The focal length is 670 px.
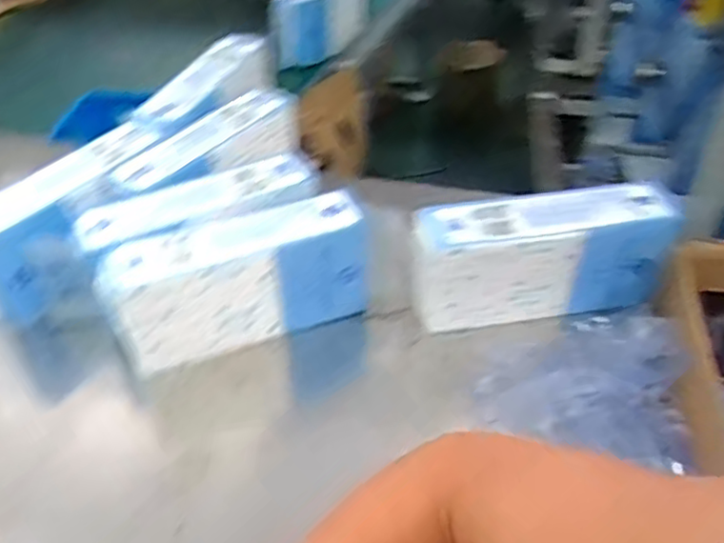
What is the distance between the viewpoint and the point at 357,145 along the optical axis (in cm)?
138.7

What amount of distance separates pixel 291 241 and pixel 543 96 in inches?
71.64

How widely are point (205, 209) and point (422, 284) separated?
0.985 feet

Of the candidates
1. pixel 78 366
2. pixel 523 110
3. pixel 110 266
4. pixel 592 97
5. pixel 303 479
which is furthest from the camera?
pixel 592 97

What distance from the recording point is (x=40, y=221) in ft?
2.816

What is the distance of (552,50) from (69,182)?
6.877ft

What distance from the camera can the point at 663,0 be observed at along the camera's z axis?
1572 millimetres

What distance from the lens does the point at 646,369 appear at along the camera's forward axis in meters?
0.817

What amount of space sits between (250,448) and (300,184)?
1.152 feet

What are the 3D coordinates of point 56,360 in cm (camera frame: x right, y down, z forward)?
(-46.4, 13.5, 101.8)

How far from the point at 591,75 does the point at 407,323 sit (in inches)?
79.72

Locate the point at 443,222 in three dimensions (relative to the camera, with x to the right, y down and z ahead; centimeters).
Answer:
(10.3, -6.2, 85.7)

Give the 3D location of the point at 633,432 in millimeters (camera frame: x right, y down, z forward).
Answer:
(305, 181, 757)

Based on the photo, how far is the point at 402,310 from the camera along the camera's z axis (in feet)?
3.052

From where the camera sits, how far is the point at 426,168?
270.7cm

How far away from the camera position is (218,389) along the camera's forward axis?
2.862 feet

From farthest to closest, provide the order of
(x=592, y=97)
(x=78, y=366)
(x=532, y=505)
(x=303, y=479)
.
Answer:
(x=592, y=97)
(x=78, y=366)
(x=303, y=479)
(x=532, y=505)

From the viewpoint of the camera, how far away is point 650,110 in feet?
7.066

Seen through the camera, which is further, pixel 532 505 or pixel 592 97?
pixel 592 97

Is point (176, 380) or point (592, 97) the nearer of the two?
point (176, 380)

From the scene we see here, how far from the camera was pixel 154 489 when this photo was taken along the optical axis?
1.097m

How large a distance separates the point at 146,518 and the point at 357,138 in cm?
81.4

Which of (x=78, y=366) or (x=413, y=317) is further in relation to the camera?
(x=78, y=366)
